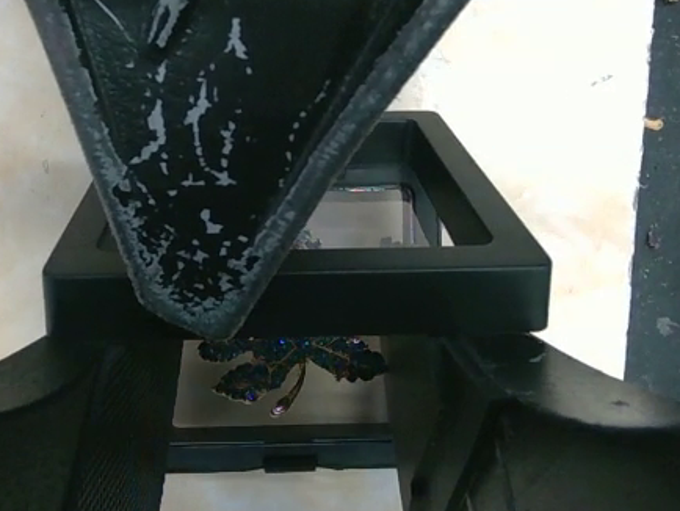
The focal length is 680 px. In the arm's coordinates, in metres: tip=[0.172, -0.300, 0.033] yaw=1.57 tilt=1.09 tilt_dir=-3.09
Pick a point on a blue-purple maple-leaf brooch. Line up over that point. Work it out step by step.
Blue-purple maple-leaf brooch: at (336, 353)
Where the gripper would land: (289, 262)
Offset right in the image ≈ 0.010 m
Offset up in the image ≈ -0.019 m
Image right, in the arm's axes = (cos(yaw), sin(yaw)) = (cos(1.57), sin(1.57)) = (0.001, 1.000)
Image up, in the arm's axes = (-sin(yaw), cos(yaw)) = (-1.000, 0.001)
Move = offset right × image right + offset up × image up = 0.010 × (0.001, 1.000) + (-0.019) × (-1.000, 0.001) = (0.019, 0.010) m
Goal = tip + move = (0.172, -0.300) + (0.019, 0.010) = (0.191, -0.290) m
Distance to move = √(0.019² + 0.010²) = 0.021 m
Lined up before the move (within 0.02 m)? 0.021 ≥ 0.02, so no
